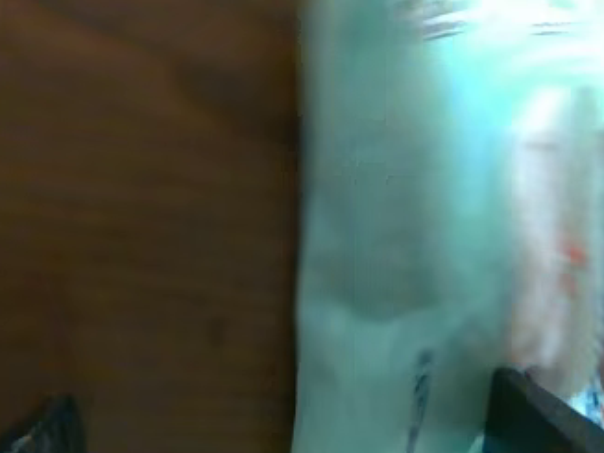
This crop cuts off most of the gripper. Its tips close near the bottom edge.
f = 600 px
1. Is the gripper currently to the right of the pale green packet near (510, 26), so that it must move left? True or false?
false
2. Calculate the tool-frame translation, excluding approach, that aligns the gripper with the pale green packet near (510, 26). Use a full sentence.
The alignment correction needed for the pale green packet near (510, 26) in the gripper frame is 1.5 in right and 2.3 in up.
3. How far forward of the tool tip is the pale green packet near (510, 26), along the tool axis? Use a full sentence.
Moving straight along its axis, the tool tip reaches the level of the pale green packet near (510, 26) after 1.1 in.
